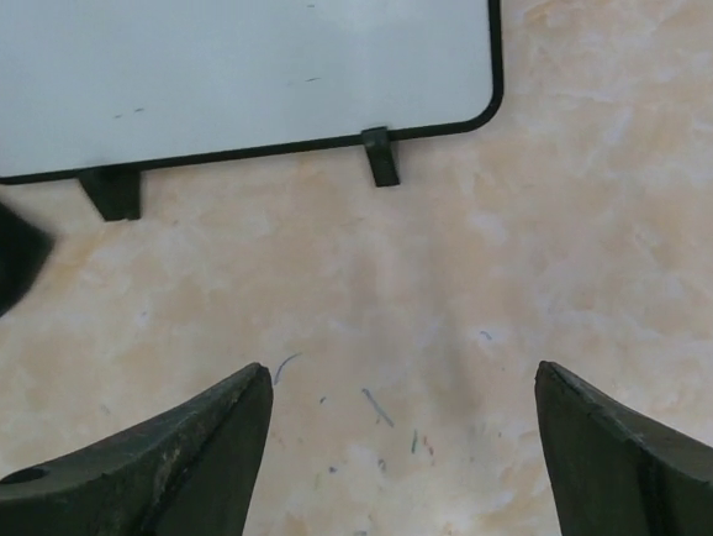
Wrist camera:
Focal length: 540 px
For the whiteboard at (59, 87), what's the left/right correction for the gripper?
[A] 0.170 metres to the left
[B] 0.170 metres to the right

[A] 0.170 metres to the left

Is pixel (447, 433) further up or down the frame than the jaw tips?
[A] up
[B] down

[B] down

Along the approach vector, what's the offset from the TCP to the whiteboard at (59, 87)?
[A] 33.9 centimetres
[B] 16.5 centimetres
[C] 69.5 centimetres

[B] 16.5 centimetres

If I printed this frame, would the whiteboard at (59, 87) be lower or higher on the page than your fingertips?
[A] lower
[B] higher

[B] higher

